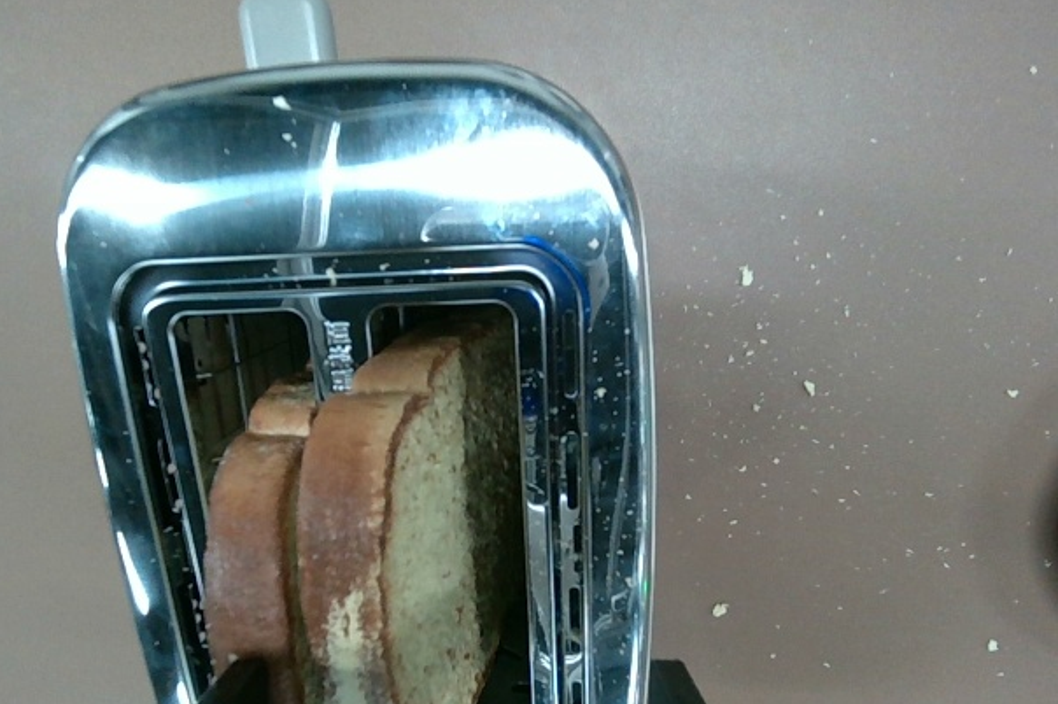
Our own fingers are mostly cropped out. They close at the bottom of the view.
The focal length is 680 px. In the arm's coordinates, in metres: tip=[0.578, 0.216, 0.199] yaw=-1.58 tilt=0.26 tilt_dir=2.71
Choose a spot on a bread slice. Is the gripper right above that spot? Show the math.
Bread slice: at (410, 478)
Going straight down, the gripper lands at: (477, 607)
Gap right in the image ≈ -0.008 m
Gap up in the image ≈ 0.052 m
Image right, in the arm's axes = (cos(yaw), sin(yaw)) = (cos(-1.58), sin(-1.58)) = (-0.009, -1.000)
Image up, in the arm's axes = (-sin(yaw), cos(yaw)) = (1.000, -0.009)
Move = gap right × image right + gap up × image up = -0.008 × (-0.009, -1.000) + 0.052 × (1.000, -0.009) = (0.052, 0.008) m
Target = tip + move = (0.578, 0.216) + (0.052, 0.008) = (0.630, 0.224) m
Distance to move = √(0.052² + 0.008²) = 0.053 m
Lined up (within 0.02 m)? 0.053 ≥ 0.02, so no
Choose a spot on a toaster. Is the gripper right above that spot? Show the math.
Toaster: at (265, 221)
Going straight down, the gripper lands at: (477, 607)
Gap right in the image ≈ -0.046 m
Gap up in the image ≈ 0.106 m
Image right, in the arm's axes = (cos(yaw), sin(yaw)) = (cos(-1.58), sin(-1.58)) = (-0.009, -1.000)
Image up, in the arm's axes = (-sin(yaw), cos(yaw)) = (1.000, -0.009)
Move = gap right × image right + gap up × image up = -0.046 × (-0.009, -1.000) + 0.106 × (1.000, -0.009) = (0.106, 0.045) m
Target = tip + move = (0.578, 0.216) + (0.106, 0.045) = (0.684, 0.261) m
Distance to move = √(0.106² + 0.045²) = 0.115 m
Lined up (within 0.02 m)? 0.115 ≥ 0.02, so no
